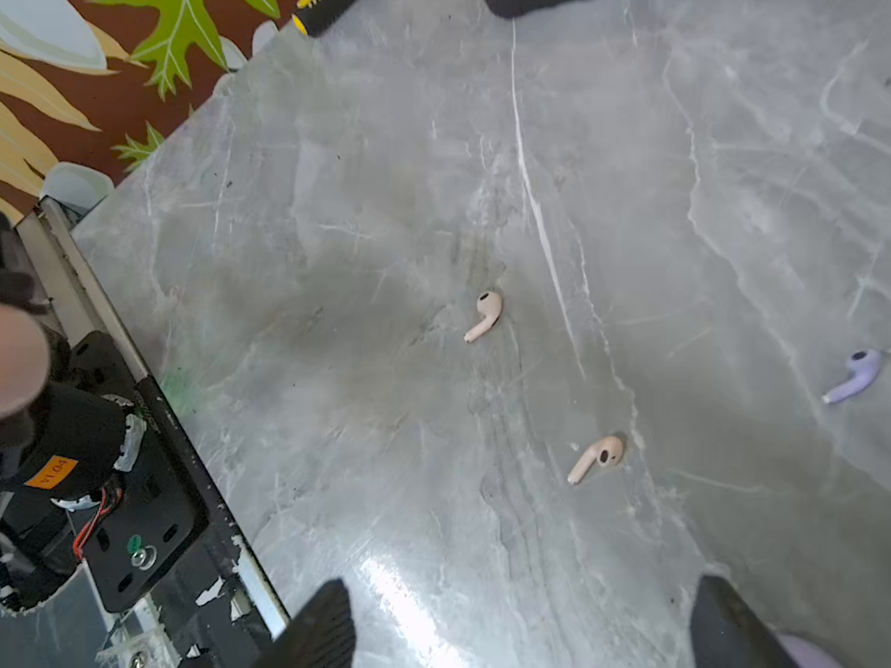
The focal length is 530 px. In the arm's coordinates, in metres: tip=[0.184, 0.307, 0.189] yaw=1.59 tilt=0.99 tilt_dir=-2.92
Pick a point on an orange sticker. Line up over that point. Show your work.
Orange sticker: pixel (61, 465)
Spot straight below the gripper: (625, 613)
Error right in the image ≈ -0.315 m
Error up in the image ≈ 0.069 m
Image right, in the arm's axes = (cos(yaw), sin(yaw)) = (cos(1.59), sin(1.59)) = (-0.019, 1.000)
Image up, in the arm's axes = (-sin(yaw), cos(yaw)) = (-1.000, -0.019)
Move = error right × image right + error up × image up = -0.315 × (-0.019, 1.000) + 0.069 × (-1.000, -0.019) = (-0.063, -0.316) m
New position = tip + move = (0.184, 0.307) + (-0.063, -0.316) = (0.121, -0.009) m
Distance to move = √((-0.063)² + (-0.316)²) = 0.322 m
Already lined up (within 0.02 m)? 0.322 ≥ 0.02, so no
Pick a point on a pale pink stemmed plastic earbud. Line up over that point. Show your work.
Pale pink stemmed plastic earbud: pixel (606, 449)
Spot straight below the gripper: (625, 613)
Error right in the image ≈ -0.002 m
Error up in the image ≈ 0.068 m
Image right, in the arm's axes = (cos(yaw), sin(yaw)) = (cos(1.59), sin(1.59)) = (-0.019, 1.000)
Image up, in the arm's axes = (-sin(yaw), cos(yaw)) = (-1.000, -0.019)
Move = error right × image right + error up × image up = -0.002 × (-0.019, 1.000) + 0.068 × (-1.000, -0.019) = (-0.068, -0.003) m
New position = tip + move = (0.184, 0.307) + (-0.068, -0.003) = (0.116, 0.304) m
Distance to move = √((-0.068)² + (-0.003)²) = 0.068 m
Already lined up (within 0.02 m)? 0.068 ≥ 0.02, so no
